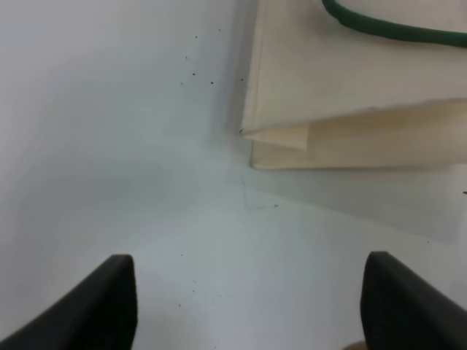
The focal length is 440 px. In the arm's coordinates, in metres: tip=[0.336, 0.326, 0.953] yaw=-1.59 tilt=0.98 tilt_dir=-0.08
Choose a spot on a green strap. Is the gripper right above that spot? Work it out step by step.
Green strap: at (359, 22)
Where the gripper would land: below the picture
Gap right in the picture ≈ 0.118 m
Gap up in the picture ≈ 0.289 m
Picture right, in the arm's axes = (cos(yaw), sin(yaw)) = (cos(-1.59), sin(-1.59)) = (-0.019, -1.000)
Picture up, in the arm's axes = (-sin(yaw), cos(yaw)) = (1.000, -0.019)
Move = gap right × picture right + gap up × picture up = 0.118 × (-0.019, -1.000) + 0.289 × (1.000, -0.019) = (0.287, -0.123) m
New position = tip + move = (0.336, 0.326) + (0.287, -0.123) = (0.623, 0.203) m
Length of the move = √(0.287² + (-0.123)²) = 0.312 m
Lined up (within 0.02 m)? 0.312 ≥ 0.02, so no
